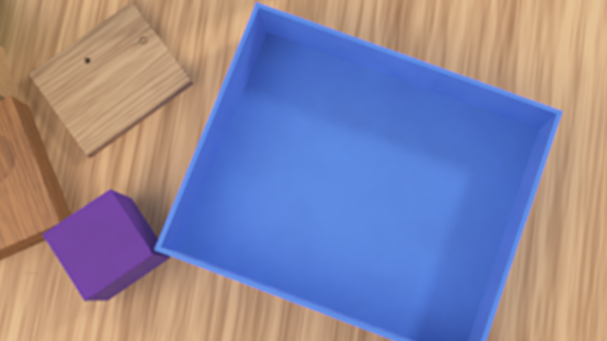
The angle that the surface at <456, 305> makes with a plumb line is 90 degrees.
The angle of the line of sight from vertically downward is 9 degrees.
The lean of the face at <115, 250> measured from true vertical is 90 degrees.
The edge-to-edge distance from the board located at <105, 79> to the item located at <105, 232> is 4 cm.
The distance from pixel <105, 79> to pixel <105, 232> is 13 cm.
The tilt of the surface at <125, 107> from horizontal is 0 degrees.
